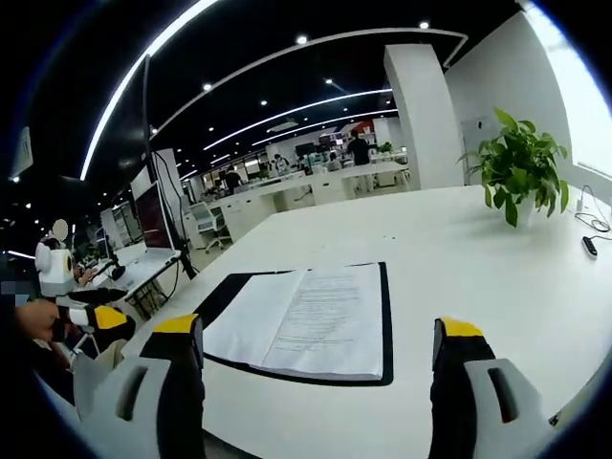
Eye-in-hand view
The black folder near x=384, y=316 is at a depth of 0.32 m.
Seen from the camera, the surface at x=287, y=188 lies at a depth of 2.70 m.
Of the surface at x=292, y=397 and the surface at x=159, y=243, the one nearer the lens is the surface at x=292, y=397.
